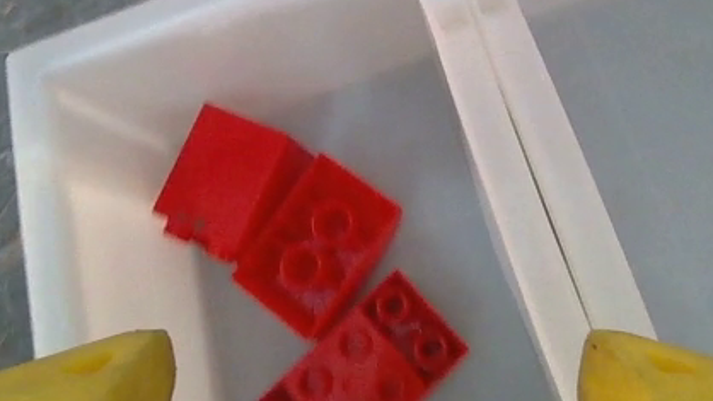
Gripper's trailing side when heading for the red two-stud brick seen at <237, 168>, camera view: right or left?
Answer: right
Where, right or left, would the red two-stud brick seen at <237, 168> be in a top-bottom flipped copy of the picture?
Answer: left
